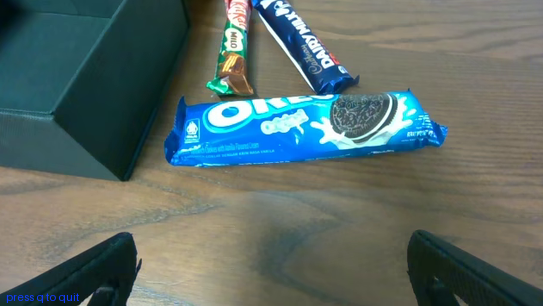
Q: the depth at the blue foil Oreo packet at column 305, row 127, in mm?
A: Roughly 184 mm.
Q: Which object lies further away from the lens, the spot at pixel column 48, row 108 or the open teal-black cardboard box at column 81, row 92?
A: The spot at pixel column 48, row 108.
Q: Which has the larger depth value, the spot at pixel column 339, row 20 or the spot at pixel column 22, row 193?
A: The spot at pixel column 339, row 20.
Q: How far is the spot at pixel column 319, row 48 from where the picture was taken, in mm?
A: Roughly 239 mm.
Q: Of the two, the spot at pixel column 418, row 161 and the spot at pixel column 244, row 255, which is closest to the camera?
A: The spot at pixel column 244, row 255.
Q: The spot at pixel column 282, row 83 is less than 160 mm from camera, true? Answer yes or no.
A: No.
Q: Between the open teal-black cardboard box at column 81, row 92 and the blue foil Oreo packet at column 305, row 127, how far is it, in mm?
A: Roughly 131 mm.
